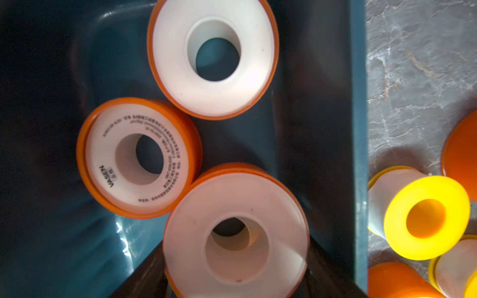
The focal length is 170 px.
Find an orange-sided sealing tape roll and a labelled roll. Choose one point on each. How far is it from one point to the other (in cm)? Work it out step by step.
Orange-sided sealing tape roll: at (186, 23), depth ≈ 9.0 cm
Labelled roll: at (139, 195), depth ≈ 10.7 cm
Gap across the image ≈ 9.7 cm
Depth gap = 10.7 - 9.0 = 1.7 cm
Distance = √(gap across the image² + depth gap²) = √(9.7² + 1.7²) = 9.8 cm
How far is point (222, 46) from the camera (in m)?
0.112
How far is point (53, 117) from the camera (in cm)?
10.3
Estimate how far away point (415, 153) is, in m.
0.130
